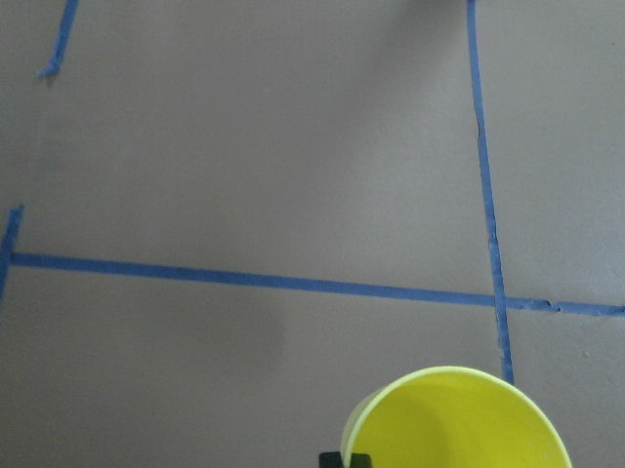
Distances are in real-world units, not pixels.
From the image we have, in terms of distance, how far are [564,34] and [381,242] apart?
356 mm

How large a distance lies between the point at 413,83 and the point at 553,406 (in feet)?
1.060

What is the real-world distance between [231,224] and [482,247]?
8.90 inches

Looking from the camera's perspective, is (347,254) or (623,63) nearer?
(347,254)

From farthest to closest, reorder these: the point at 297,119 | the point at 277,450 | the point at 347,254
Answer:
1. the point at 297,119
2. the point at 347,254
3. the point at 277,450

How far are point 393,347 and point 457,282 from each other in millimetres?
85

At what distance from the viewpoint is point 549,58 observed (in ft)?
1.659

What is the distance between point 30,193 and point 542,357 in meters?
0.441

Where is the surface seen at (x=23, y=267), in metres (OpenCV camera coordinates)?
(-0.213, 0.023, 0.334)

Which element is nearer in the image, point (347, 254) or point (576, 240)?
point (347, 254)

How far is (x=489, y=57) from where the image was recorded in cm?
48.9

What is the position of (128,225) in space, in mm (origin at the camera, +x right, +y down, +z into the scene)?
(-146, -9, 358)

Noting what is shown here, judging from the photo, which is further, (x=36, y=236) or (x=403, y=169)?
(x=403, y=169)

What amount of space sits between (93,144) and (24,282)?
121mm

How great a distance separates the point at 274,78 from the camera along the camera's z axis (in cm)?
42.8

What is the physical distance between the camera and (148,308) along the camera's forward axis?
34.2cm

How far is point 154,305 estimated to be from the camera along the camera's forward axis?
1.126 feet

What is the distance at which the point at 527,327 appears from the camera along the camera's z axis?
39.8 cm

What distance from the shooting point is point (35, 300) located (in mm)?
329

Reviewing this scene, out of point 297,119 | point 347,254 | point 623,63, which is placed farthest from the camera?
point 623,63

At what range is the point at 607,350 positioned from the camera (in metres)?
0.405

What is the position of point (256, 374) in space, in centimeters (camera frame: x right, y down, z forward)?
(-4.3, 10.4, 34.2)

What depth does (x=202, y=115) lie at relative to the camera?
40.1 centimetres
